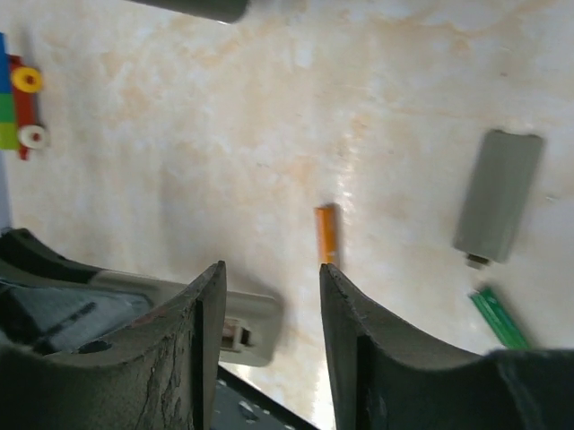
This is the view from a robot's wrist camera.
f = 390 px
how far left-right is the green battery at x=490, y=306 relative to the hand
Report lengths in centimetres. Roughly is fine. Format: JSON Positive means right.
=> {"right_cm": 10}
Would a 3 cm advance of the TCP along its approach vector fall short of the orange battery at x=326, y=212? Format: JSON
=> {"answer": true}
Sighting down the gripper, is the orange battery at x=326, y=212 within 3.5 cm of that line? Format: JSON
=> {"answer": false}
